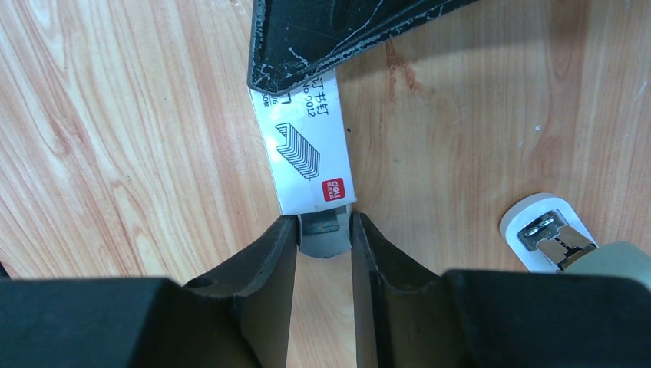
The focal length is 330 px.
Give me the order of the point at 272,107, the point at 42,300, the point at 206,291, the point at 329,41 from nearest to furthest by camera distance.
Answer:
the point at 42,300 → the point at 206,291 → the point at 329,41 → the point at 272,107

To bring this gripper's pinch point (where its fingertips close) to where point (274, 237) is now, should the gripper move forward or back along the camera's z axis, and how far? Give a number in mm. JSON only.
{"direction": "back", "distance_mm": 39}

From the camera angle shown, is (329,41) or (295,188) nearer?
(329,41)

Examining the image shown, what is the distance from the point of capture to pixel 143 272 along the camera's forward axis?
164mm

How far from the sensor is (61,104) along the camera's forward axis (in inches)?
5.27

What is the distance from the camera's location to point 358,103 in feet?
0.435

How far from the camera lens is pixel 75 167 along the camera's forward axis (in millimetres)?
144

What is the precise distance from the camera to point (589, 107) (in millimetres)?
132

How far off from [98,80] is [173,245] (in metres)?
0.078

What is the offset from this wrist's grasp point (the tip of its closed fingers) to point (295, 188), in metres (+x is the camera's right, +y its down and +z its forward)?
(-0.004, -0.016, -0.022)

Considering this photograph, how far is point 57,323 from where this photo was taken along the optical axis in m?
0.031

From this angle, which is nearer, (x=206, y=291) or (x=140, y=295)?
(x=140, y=295)

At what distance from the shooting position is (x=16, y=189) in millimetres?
148

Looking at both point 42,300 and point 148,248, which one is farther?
point 148,248

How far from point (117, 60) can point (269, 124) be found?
67 mm

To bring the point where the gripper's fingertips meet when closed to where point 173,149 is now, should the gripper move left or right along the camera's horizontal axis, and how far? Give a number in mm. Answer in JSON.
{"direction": "left", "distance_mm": 57}

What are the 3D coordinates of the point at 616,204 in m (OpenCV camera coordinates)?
(0.133, 0.010, 0.147)

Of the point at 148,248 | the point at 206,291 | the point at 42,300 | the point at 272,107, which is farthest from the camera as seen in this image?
the point at 148,248

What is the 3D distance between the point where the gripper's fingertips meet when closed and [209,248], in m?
0.051

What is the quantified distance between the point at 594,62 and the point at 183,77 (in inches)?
6.30

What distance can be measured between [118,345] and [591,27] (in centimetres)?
16.7

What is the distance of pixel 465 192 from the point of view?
146 millimetres

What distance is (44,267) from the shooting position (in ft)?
0.536

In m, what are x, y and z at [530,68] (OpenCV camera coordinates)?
(0.081, -0.044, 0.127)

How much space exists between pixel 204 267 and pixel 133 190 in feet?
0.162

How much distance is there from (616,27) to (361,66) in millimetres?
95

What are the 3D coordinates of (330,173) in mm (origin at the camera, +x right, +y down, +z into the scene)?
(3, -3, 126)
